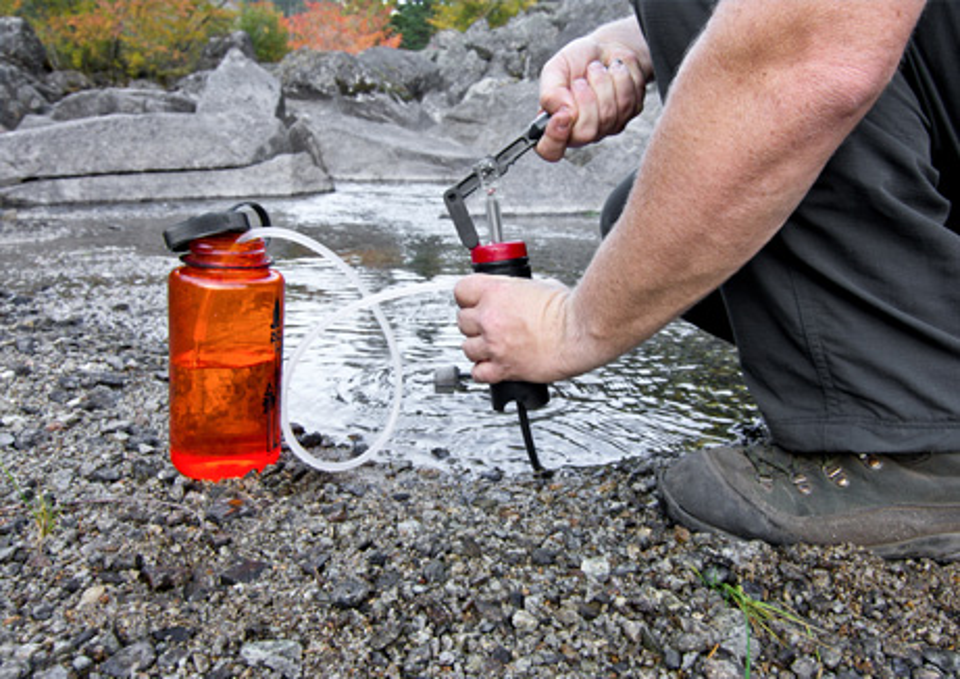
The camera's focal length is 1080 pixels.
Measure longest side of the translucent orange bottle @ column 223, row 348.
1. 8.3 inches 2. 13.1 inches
1. 8.3 inches

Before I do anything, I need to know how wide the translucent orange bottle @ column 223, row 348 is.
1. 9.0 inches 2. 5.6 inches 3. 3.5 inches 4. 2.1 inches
3. 3.5 inches

